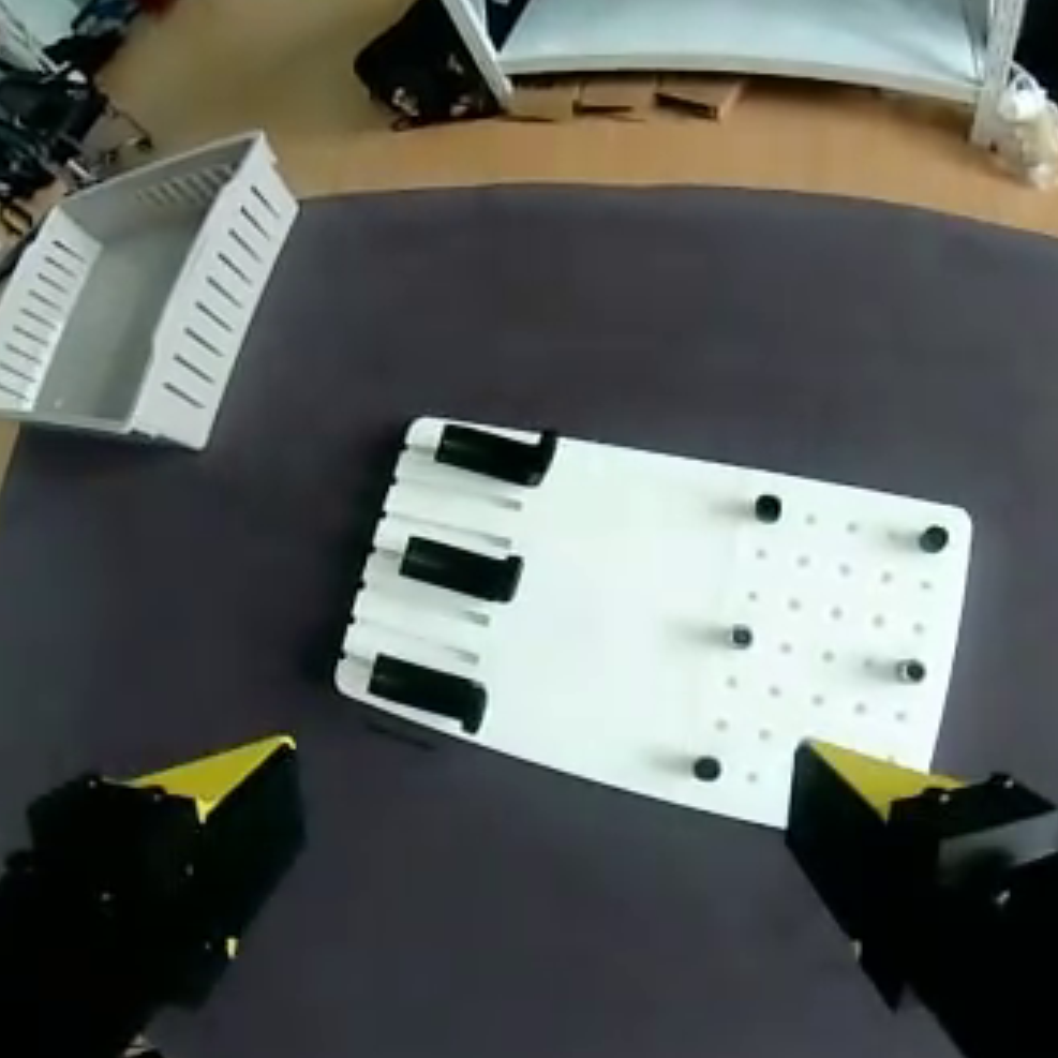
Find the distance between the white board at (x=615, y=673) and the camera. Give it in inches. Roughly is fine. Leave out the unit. 12
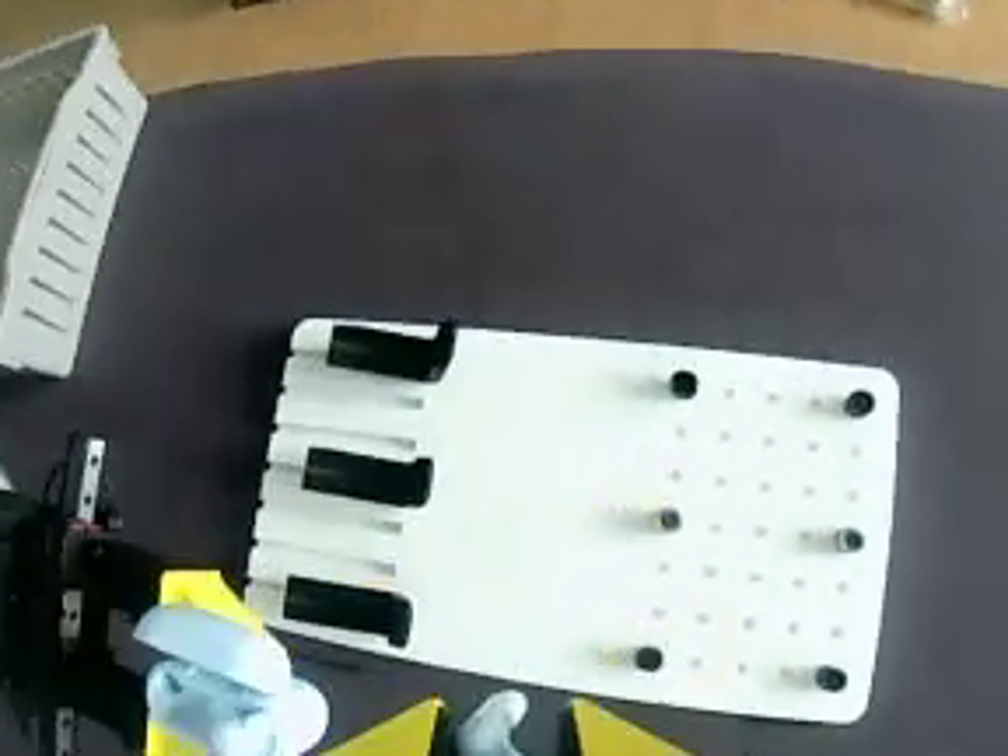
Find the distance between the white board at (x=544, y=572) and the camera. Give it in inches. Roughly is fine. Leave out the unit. 13
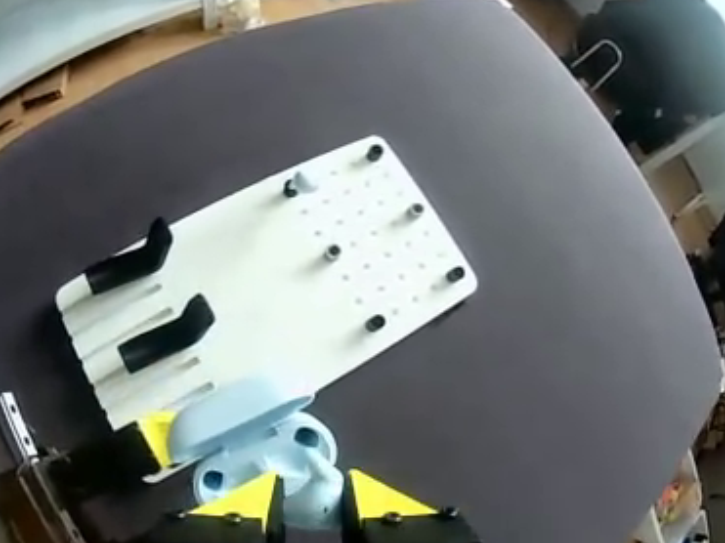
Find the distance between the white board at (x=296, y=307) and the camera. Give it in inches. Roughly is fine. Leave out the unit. 12
